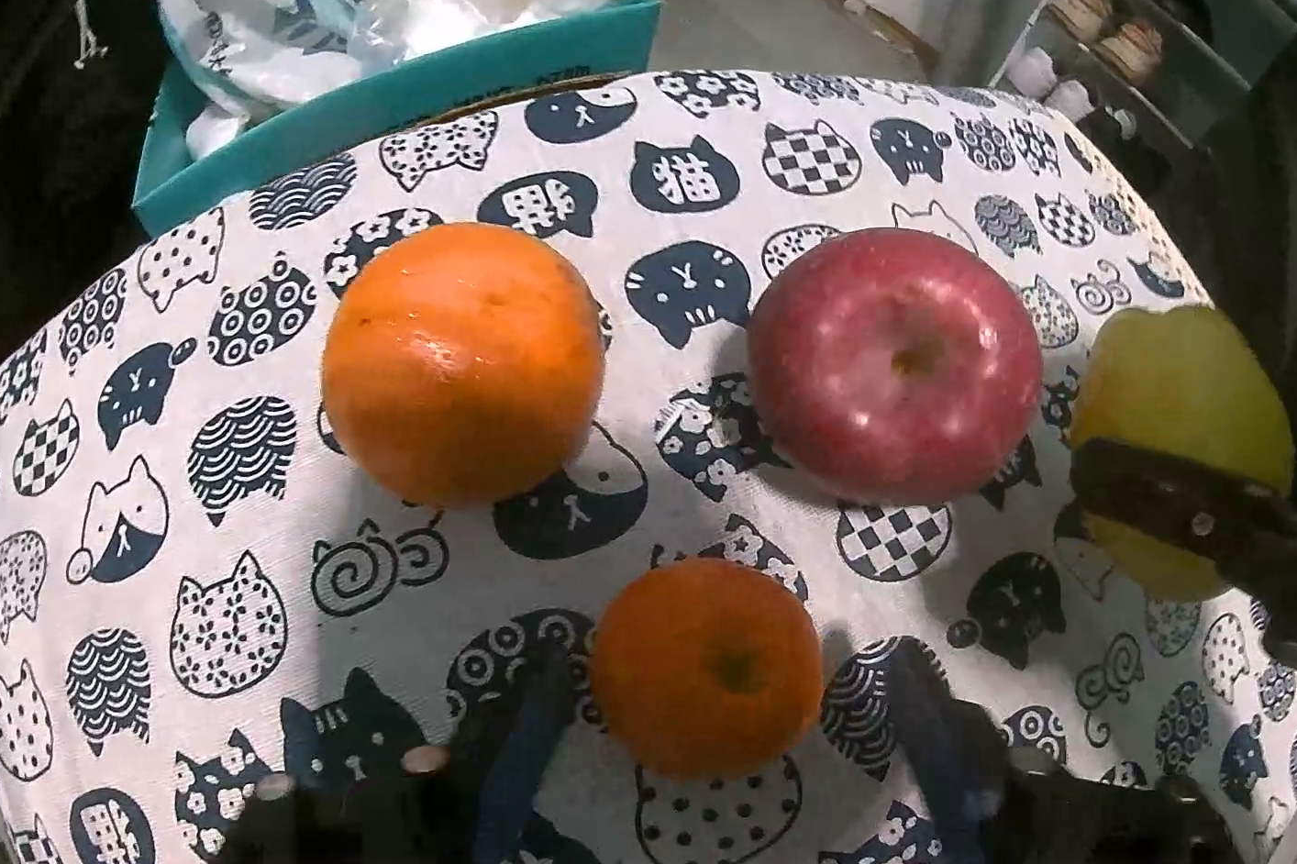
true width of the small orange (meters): 0.041
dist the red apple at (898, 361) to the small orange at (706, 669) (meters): 0.075
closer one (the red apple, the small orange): small orange
